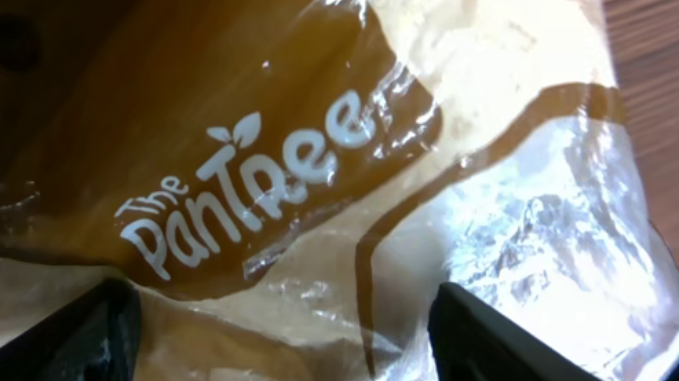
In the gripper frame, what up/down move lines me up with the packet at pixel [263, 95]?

Up: 4.4cm.

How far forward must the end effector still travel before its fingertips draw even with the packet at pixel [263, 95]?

Roughly 0.7cm.

